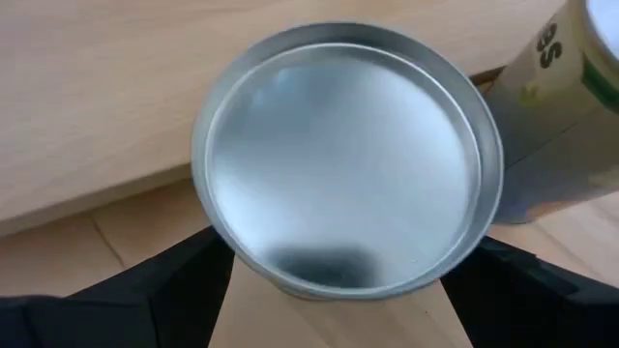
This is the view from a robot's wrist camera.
Query: Width of the can please. In centimeters, please. Just the number.
Result: 7.8
Query: How far from the camera would you say the can is? In centimeters, please. Just the number.
Result: 8.2
